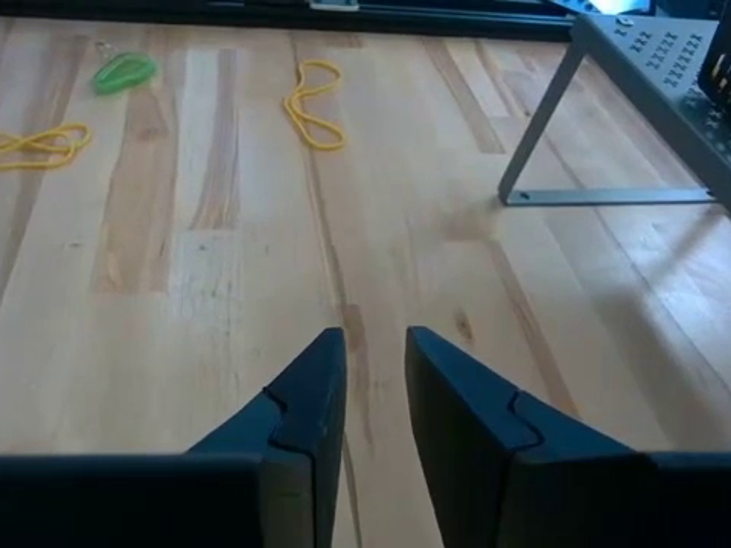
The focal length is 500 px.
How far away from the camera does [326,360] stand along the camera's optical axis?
8.6 cm

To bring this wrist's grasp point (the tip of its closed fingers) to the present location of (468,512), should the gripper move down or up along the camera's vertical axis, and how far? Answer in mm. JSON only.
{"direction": "down", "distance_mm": 18}

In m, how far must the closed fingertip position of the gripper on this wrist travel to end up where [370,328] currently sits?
0.18

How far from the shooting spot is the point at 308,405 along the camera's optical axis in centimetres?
6.9

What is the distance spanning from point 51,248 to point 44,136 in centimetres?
11.2

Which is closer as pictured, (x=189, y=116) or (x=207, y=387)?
(x=207, y=387)

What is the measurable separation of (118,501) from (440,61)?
1.743ft

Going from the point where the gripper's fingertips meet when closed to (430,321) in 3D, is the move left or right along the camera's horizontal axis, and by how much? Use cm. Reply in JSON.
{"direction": "right", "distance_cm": 3.4}

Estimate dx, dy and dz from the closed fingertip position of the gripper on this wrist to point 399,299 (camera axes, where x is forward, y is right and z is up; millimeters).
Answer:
(196, 16, 3)

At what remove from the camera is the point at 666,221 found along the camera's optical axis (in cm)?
39.4

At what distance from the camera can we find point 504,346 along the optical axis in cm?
29.8

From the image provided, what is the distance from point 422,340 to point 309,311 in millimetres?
195

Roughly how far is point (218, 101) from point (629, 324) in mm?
349

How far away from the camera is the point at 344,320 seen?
0.29 meters

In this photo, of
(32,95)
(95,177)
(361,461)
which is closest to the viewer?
(361,461)

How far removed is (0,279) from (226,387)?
0.15 meters

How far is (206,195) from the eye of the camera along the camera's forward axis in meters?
0.33

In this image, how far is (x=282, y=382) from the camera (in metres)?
0.08

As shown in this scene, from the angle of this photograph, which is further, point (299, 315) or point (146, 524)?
point (299, 315)

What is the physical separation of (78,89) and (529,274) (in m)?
0.38

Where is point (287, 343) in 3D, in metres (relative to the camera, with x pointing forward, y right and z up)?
(0.274, -0.044, -0.038)

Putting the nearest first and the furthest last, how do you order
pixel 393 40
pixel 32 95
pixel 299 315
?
pixel 299 315 < pixel 32 95 < pixel 393 40

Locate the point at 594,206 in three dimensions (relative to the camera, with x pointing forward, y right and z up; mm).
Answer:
(394, 177, 53)

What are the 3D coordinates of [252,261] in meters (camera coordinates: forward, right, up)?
(0.305, -0.071, 0.008)

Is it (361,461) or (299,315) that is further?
(299,315)

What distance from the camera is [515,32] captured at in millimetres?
554

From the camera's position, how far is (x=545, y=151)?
16.92 inches
